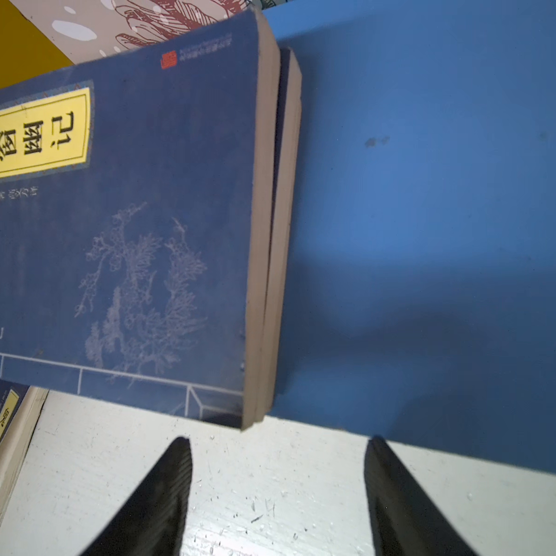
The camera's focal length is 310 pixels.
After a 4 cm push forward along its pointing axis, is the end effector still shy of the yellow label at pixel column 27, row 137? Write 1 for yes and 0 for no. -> 1
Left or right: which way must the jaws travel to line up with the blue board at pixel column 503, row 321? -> right
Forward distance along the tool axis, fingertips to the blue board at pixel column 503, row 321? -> roughly 1.9 cm
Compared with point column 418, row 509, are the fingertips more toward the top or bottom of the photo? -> top
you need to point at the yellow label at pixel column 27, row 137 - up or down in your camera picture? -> up
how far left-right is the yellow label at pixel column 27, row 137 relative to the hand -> left by 11.2 cm
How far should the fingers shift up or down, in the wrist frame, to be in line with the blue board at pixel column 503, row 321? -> up by 3.0 cm
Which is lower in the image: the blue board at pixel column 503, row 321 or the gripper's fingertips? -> the gripper's fingertips
